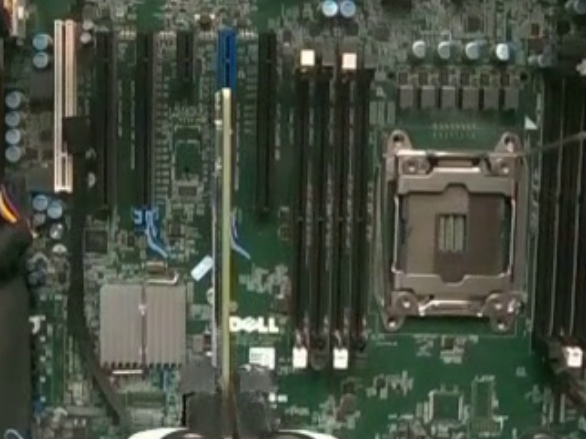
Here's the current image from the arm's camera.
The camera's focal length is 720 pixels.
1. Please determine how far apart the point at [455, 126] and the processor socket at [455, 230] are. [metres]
I'd say 0.053 metres.
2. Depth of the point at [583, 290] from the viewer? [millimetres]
399 millimetres from the camera.
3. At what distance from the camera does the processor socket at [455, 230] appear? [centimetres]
I'd estimate 38.7 centimetres.
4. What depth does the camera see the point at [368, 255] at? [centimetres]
Approximately 38.5 centimetres.
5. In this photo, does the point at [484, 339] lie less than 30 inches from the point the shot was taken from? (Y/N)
Y
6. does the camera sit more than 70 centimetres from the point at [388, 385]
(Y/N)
N
